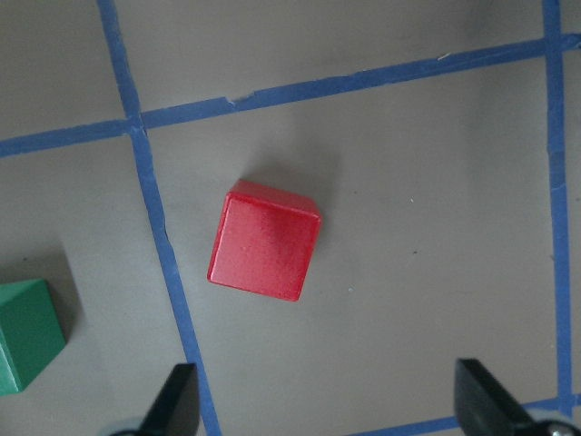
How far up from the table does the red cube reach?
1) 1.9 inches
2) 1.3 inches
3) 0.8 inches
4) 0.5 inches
1
